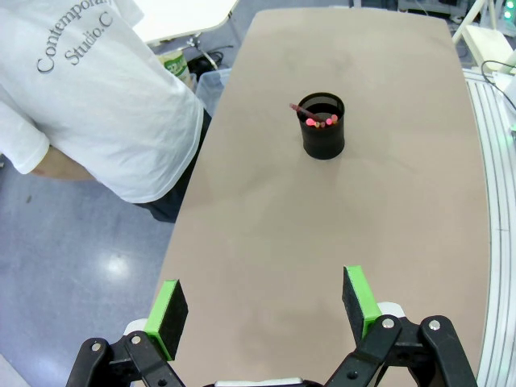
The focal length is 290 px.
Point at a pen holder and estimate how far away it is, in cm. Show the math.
Pixel: (323, 143)
Endpoints: (321, 93), (321, 159)
Span in the image = 159 − 93 = 66 px
True span ≈ 12.3 cm
Distance = focal length × true span ÷ span in the image = 290 × 12.3 ÷ 66 = 54.0 cm
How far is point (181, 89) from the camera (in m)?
0.726
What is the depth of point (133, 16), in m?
0.581
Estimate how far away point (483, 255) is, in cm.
40.1
